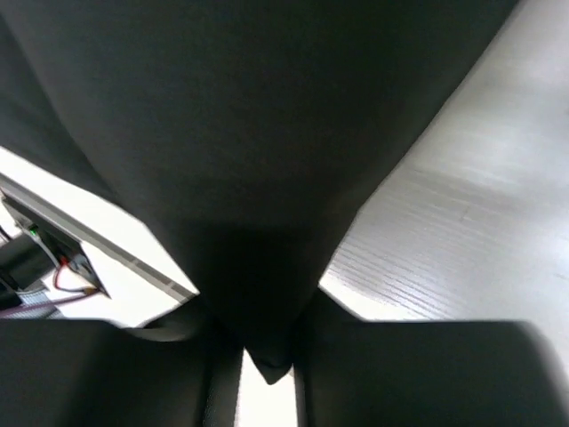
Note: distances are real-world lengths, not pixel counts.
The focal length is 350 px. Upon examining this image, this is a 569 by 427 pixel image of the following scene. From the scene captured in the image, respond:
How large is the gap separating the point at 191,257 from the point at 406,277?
0.291 ft

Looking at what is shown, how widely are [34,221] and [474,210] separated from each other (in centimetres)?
51.0

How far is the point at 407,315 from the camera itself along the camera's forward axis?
15.5 centimetres

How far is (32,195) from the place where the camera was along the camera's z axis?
0.41 metres

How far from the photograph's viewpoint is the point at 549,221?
3.84 inches

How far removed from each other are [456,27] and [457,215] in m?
0.06

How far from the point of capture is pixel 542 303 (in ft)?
0.37

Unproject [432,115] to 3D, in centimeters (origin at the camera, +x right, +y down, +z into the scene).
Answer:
(4.0, -2.8, 9.5)

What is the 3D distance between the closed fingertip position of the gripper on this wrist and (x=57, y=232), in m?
0.38

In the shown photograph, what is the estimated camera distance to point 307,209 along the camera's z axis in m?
0.10

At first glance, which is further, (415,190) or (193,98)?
(415,190)

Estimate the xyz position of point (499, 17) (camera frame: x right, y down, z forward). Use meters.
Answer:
(0.046, -0.043, 0.074)

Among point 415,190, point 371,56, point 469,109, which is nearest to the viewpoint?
point 371,56

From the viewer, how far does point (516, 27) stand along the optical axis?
7.7cm

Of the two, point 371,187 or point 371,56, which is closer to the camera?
point 371,56

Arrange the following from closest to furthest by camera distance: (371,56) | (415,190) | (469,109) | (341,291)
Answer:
1. (371,56)
2. (469,109)
3. (415,190)
4. (341,291)

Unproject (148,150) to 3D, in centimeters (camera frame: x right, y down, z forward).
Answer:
(-3.5, -1.8, 8.9)

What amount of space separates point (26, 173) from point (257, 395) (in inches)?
13.22

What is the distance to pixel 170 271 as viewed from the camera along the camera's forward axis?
0.966ft

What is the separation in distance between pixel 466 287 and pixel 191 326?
10.3 centimetres

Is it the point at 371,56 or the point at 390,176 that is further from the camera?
the point at 390,176

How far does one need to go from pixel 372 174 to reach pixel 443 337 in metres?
0.07

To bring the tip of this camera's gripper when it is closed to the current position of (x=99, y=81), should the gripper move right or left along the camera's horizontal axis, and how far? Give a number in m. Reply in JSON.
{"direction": "left", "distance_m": 0.039}

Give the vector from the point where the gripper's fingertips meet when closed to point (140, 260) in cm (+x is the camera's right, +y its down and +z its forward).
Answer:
(-12.8, 2.2, 17.2)

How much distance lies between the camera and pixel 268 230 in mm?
94

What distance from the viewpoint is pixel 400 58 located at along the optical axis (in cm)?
7.3

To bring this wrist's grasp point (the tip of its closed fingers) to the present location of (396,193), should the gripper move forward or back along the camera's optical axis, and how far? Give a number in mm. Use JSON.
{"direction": "back", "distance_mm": 29}
